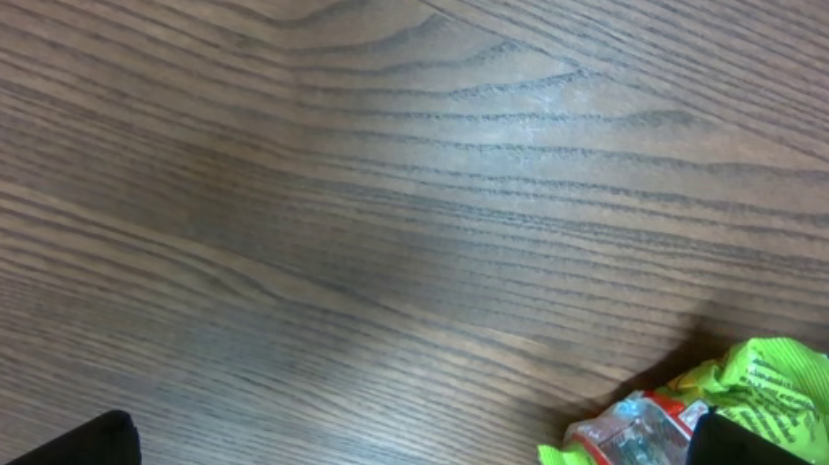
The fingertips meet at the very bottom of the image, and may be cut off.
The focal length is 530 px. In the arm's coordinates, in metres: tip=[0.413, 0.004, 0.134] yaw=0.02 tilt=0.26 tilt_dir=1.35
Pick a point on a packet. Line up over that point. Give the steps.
Packet: at (775, 386)
Where the gripper would land: (384, 270)
Offset right in the picture ≈ 0.161 m
Offset up in the picture ≈ -0.042 m
Picture right, in the arm's axes = (cos(yaw), sin(yaw)) = (cos(0.02), sin(0.02)) = (1.000, 0.020)
Picture up, in the arm's axes = (-sin(yaw), cos(yaw)) = (-0.020, 1.000)
Move = offset right × picture right + offset up × picture up = 0.161 × (1.000, 0.020) + (-0.042) × (-0.020, 1.000) = (0.162, -0.039) m
Goal = tip + move = (0.413, 0.004) + (0.162, -0.039) = (0.575, -0.035) m
Length of the move = √(0.162² + (-0.039)²) = 0.167 m
Lined up to begin with (within 0.02 m)? 0.167 ≥ 0.02, so no
